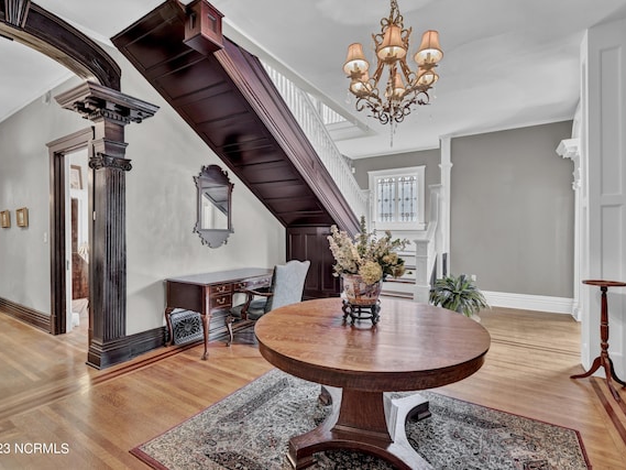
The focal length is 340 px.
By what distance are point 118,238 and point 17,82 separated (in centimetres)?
256

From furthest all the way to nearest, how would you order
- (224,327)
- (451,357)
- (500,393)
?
(224,327)
(500,393)
(451,357)

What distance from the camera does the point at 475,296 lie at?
4224mm

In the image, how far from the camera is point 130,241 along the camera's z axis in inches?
129

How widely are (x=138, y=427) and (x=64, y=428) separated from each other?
1.47ft

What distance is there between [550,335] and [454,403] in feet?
7.84

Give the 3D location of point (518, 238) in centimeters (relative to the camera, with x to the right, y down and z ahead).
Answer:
(325, 5, 524)

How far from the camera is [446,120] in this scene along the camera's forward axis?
5.00 m

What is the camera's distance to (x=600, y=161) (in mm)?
2782

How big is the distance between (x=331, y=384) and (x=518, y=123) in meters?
5.40

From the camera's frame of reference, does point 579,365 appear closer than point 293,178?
Yes

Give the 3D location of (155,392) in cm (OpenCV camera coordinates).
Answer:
(-118, 118, 257)

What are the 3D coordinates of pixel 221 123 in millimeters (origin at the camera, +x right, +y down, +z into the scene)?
(-983, -1200, 3674)

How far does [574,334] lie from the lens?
155 inches

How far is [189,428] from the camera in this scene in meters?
2.07

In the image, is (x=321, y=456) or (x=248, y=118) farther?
(x=248, y=118)

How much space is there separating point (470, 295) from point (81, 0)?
15.6 feet

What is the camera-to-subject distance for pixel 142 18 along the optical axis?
2.75m

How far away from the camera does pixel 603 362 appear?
2.60 meters

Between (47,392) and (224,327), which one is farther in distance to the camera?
(224,327)

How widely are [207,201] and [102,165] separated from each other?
117cm

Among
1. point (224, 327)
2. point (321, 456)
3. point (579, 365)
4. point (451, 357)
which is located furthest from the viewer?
point (224, 327)

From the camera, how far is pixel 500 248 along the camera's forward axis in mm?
5396
